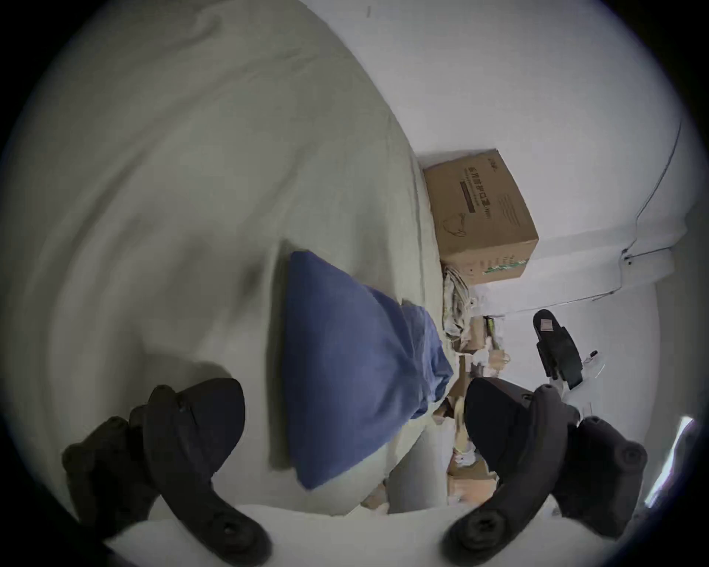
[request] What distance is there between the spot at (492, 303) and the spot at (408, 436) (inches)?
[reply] The real-world distance between the spot at (492, 303) and the spot at (408, 436) is approximately 118.8 inches.
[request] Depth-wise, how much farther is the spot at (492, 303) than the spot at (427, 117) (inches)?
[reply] Measured from the camera, the spot at (492, 303) sits behind the spot at (427, 117) by 73.4 inches.
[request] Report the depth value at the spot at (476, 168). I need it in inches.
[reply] The z-distance from the camera to the spot at (476, 168) is 35.9 inches.
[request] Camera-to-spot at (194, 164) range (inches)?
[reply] The z-distance from the camera to the spot at (194, 164) is 3.2 inches.
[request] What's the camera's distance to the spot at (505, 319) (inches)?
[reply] The camera sees the spot at (505, 319) at a depth of 110.4 inches.
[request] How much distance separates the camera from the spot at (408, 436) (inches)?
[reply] The z-distance from the camera to the spot at (408, 436) is 11.7 inches.
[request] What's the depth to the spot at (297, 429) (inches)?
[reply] The spot at (297, 429) lies at roughly 4.1 inches from the camera.
